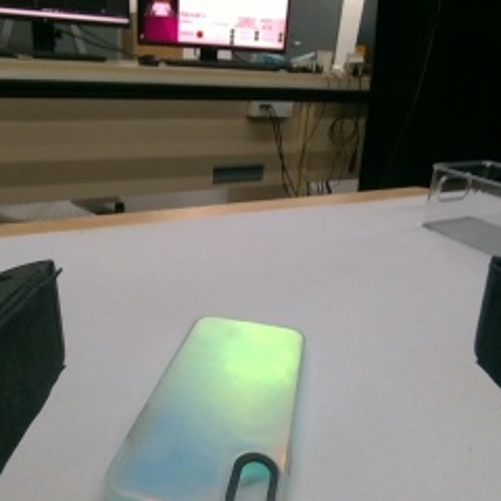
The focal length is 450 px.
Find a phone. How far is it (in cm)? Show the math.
Position in the image: (222, 408)
Opposite edges: (144, 406), (293, 425)
Span in pixels = √((293 - 144)² + (425 - 406)²) = 150 px
Real span ≈ 7.7 cm
Depth = focal length · real span / span in pixels = 450 · 7.7 / 150 = 23.1 cm
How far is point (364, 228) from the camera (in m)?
0.520
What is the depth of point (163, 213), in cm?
58.9
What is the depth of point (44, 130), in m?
1.380
